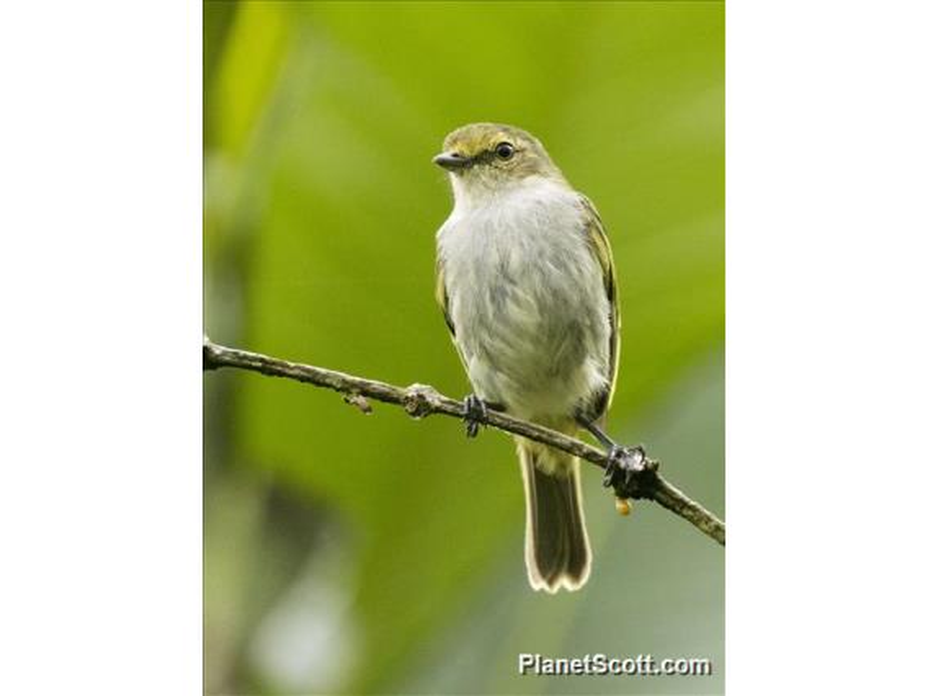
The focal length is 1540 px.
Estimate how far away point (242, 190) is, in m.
0.196
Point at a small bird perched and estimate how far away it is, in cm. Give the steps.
Pixel: (531, 322)
Edges: (499, 126), (577, 587)
Apparent size = sqrt((577 - 499)**2 + (587 - 126)**2) = 468 px
True size ~ 10.3 cm
Depth = focal length * true size / apparent size = 1540 * 10.3 / 468 = 33.9 cm
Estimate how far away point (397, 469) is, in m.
0.192
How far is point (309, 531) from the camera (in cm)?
19.7
